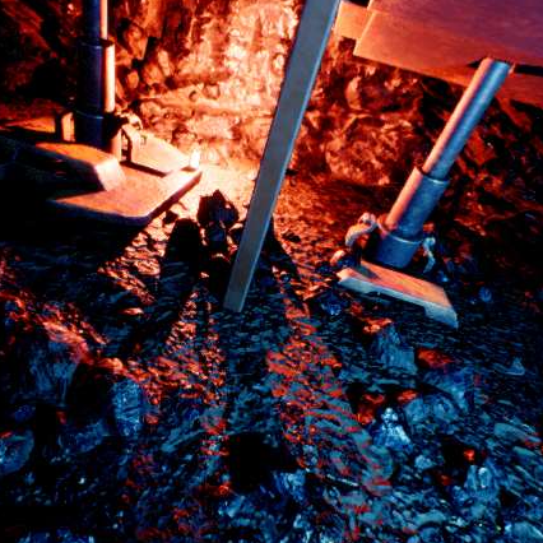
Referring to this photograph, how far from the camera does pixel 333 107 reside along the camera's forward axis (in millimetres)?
5227

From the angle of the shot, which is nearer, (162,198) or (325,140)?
(162,198)

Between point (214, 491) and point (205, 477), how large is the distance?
0.28 feet

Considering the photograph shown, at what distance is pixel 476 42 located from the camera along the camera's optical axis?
249 centimetres

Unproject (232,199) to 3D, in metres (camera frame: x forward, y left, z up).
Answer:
(3.77, 0.37, 0.63)

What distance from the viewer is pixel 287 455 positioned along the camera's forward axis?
56.6 inches

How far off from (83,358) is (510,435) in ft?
7.07

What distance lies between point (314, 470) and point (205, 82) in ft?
15.3

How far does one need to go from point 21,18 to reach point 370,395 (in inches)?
240

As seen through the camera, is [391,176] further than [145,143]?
Yes

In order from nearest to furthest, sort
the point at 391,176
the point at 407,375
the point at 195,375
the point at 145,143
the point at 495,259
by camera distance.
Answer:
1. the point at 195,375
2. the point at 407,375
3. the point at 145,143
4. the point at 495,259
5. the point at 391,176

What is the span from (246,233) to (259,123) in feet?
11.7

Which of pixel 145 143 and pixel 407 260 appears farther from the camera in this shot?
pixel 145 143

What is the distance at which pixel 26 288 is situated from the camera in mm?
1929

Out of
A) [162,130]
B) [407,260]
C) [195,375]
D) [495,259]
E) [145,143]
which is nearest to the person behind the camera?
[195,375]

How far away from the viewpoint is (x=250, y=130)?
525 cm

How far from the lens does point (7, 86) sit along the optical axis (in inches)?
209

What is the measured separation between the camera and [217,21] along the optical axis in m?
4.77

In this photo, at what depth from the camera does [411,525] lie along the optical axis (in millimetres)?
1505

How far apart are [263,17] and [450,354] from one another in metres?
3.94

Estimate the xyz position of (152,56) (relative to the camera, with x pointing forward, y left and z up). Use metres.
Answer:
(4.95, 1.42, 2.46)

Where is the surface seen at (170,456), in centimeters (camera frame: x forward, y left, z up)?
(141, 38, -69)

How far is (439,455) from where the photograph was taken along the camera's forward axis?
186 centimetres
